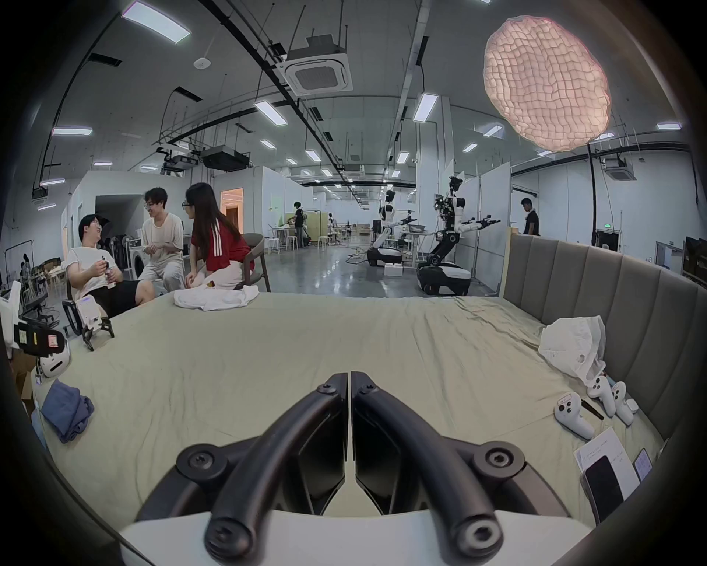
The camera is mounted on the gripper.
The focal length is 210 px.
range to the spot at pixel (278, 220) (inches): 264
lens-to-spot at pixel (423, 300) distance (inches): 37
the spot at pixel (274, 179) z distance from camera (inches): 249
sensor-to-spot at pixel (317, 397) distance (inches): 3
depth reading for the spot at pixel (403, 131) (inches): 212
